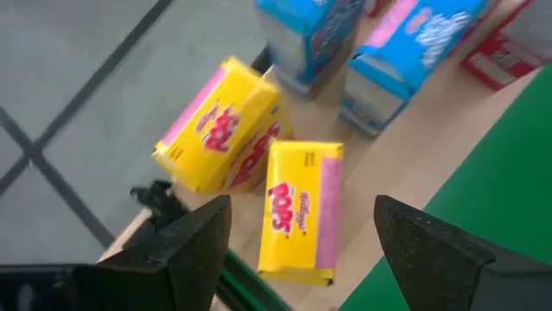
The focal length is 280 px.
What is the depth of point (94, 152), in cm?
140.6
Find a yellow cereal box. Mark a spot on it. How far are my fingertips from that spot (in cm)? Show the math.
Where the fingertips would meet: at (304, 207), depth ≈ 11.0 cm
Yellow cereal box: at (297, 258), depth ≈ 13.6 cm
Ahead = object depth − fingertip depth = 13.6 − 11.0 = 2.6 cm
Right of the fingertips ≈ -0.1 cm
Down from the fingertips ≈ 3.0 cm
Distance = √(ahead² + right² + down²) = √(2.6² + (-0.1)² + 3.0²) = 4.0 cm
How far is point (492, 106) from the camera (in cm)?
25.1
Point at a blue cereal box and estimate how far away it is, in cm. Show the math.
Location: (423, 27)
Edge pixels: (376, 27), (431, 72)
Apparent span = √((431 − 376)² + (72 − 27)²) = 71 px
True span ≈ 3.7 cm
Distance from the camera = focal length × true span ÷ apparent span = 280 × 3.7 ÷ 71 = 14.6 cm
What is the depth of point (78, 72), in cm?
148.6
